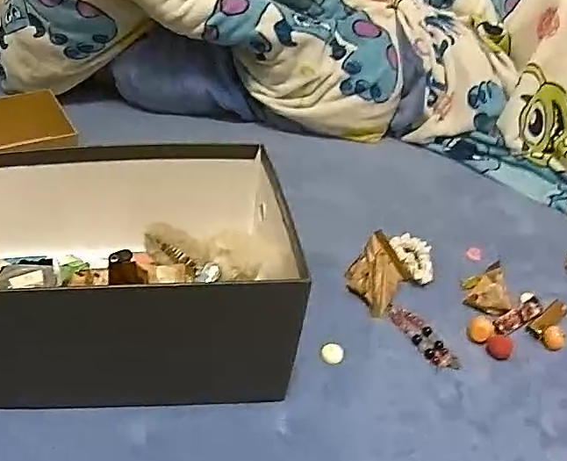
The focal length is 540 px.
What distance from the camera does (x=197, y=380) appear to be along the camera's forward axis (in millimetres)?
376

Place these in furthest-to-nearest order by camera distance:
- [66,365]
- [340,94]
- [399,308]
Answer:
[340,94] → [399,308] → [66,365]

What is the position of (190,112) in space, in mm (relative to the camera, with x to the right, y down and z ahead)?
(-142, -188, 832)

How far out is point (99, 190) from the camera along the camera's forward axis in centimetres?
49.4

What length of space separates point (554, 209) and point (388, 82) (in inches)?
12.30

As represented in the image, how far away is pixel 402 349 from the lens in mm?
472

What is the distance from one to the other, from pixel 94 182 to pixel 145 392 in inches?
8.49

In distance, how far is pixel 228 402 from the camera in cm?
39.6

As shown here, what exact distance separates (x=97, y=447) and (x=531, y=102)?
0.81 m

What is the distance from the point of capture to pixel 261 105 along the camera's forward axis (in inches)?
32.00

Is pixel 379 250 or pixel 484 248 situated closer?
pixel 379 250

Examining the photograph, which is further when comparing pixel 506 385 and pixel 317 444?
pixel 506 385

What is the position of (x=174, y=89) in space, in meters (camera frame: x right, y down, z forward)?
(-0.159, -0.220, 0.796)

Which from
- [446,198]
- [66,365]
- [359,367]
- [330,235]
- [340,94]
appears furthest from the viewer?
[340,94]

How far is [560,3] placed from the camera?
0.77 m

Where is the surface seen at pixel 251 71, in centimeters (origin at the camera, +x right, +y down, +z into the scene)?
(-4.2, -23.9, 78.3)

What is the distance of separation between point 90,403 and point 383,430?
228mm

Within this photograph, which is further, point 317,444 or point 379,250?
point 379,250

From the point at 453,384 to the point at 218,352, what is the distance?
0.718ft

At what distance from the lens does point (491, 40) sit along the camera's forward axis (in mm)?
854

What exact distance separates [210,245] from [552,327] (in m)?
0.35

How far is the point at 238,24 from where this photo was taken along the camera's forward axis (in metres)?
0.70

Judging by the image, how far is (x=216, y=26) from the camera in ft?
2.30
